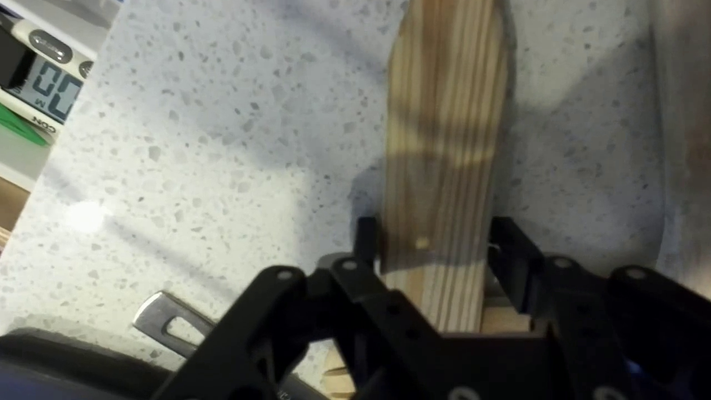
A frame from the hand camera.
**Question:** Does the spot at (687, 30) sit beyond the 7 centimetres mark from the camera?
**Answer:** Yes.

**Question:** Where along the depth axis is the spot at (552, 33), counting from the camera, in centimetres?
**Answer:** 14.8 centimetres.

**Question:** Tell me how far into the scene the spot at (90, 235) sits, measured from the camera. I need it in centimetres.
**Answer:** 15.8 centimetres.

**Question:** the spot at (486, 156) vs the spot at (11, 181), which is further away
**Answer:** The spot at (11, 181).

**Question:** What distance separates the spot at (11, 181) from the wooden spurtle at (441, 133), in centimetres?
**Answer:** 26.8 centimetres.

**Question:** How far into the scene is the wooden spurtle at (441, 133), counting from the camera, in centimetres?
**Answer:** 15.0 centimetres.

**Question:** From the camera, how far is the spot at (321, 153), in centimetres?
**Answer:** 15.5 centimetres.

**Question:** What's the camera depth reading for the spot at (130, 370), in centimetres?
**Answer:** 16.8 centimetres.

